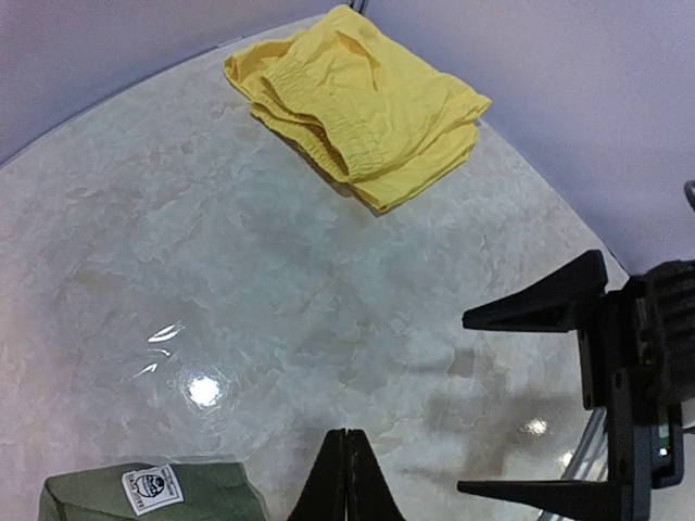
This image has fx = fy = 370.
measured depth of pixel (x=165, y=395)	26.9 cm
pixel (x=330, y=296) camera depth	34.3 cm
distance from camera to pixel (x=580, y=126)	46.6 cm
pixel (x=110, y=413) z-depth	24.8 cm
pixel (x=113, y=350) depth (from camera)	27.0 cm
